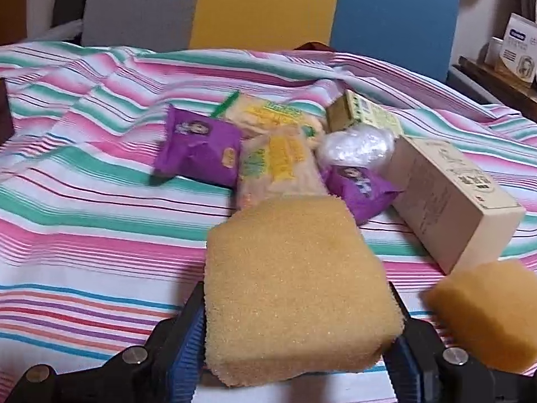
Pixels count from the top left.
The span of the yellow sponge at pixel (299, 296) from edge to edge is 0.055 meters.
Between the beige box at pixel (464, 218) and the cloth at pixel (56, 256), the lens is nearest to the cloth.
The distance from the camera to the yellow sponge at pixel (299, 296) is 0.096 meters.
